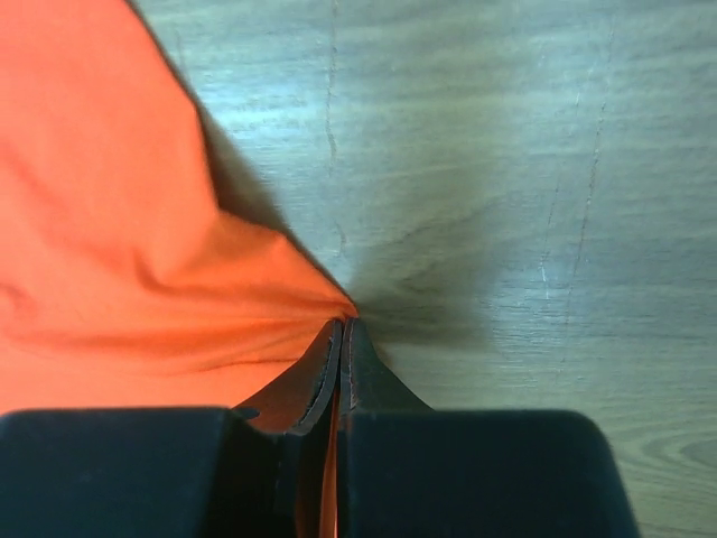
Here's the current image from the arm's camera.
farthest of point column 306, row 239 and point column 42, row 286 ... Point column 42, row 286
measured distance point column 306, row 239 to point column 539, row 164 ... 7.7 cm
point column 2, row 123 vs point column 539, row 164 closest ... Point column 539, row 164
depth reading for point column 622, row 96 ... 11.6 cm
straight-line distance point column 622, row 96 to point column 42, row 286 ... 21.8 cm
depth reading for point column 484, row 194 ... 13.3 cm
est. distance point column 2, row 123 to point column 484, row 194 ... 17.1 cm
